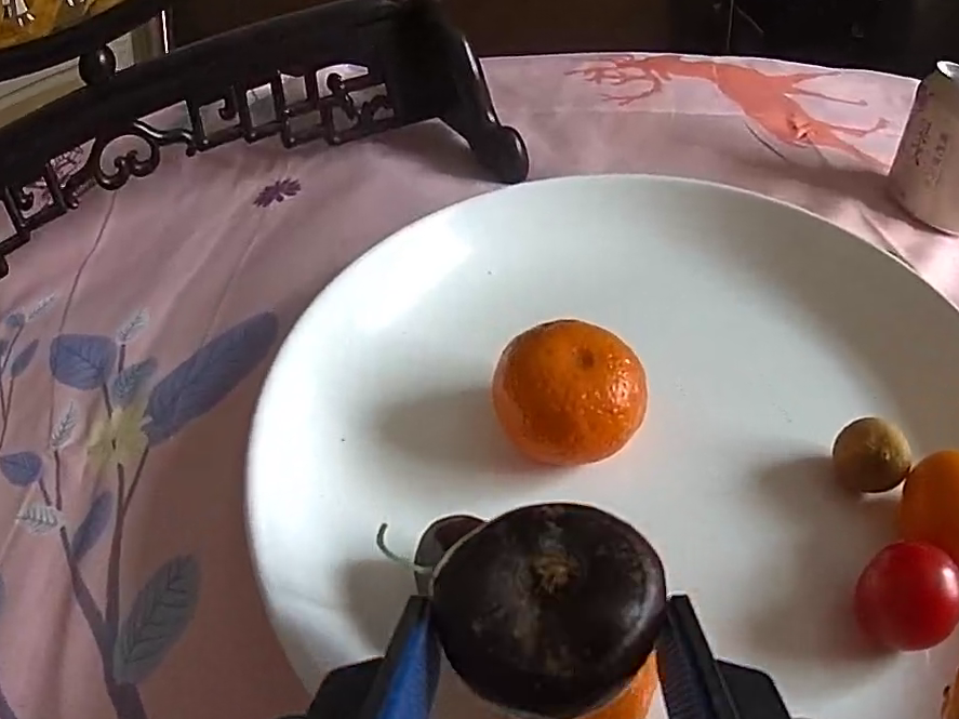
How far is it from the dark brown fruit seen at (547, 607) over to the small orange fruit seen at (565, 387) (centimeters)? Tell me briefly.
Roughly 8.5cm in a straight line.

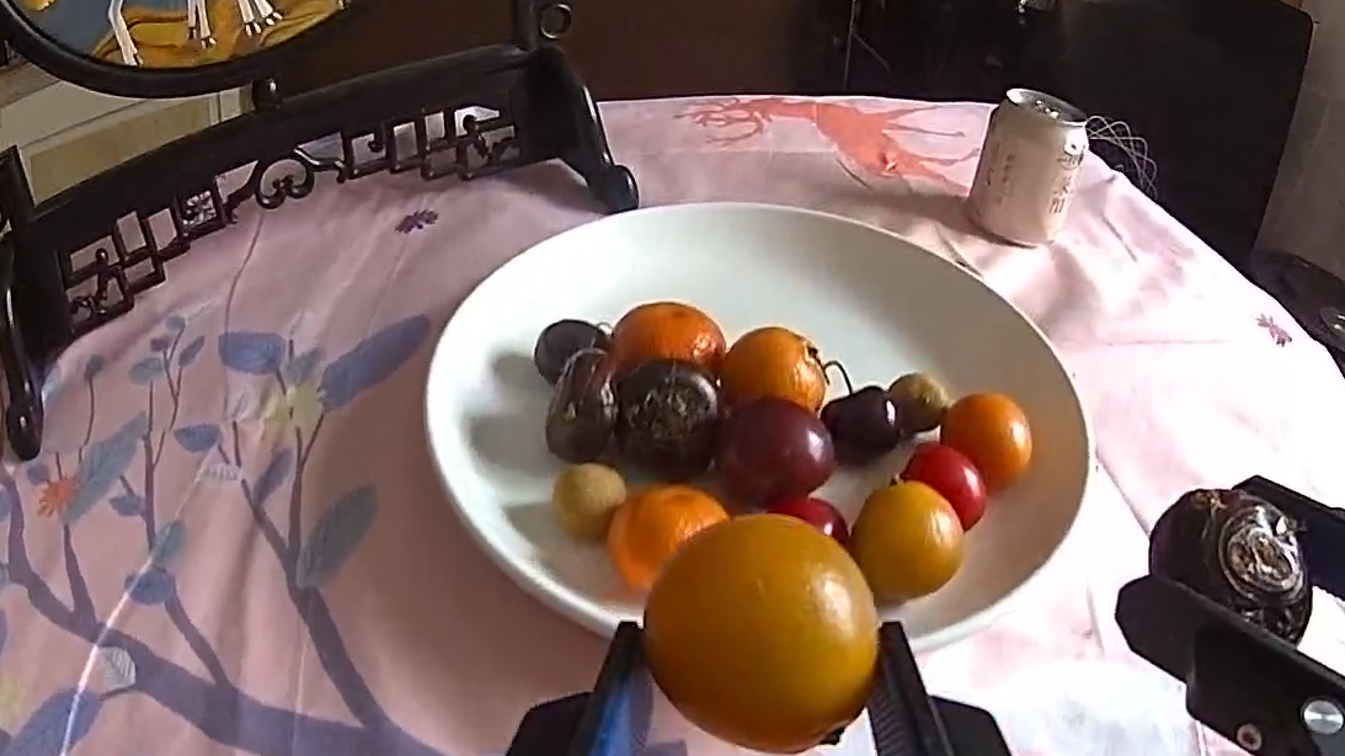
How far is it from the orange fruit seen at (758, 619) over to the white plate seen at (889, 308) (centimeters)? Tell me briefly.
Roughly 28.0cm in a straight line.

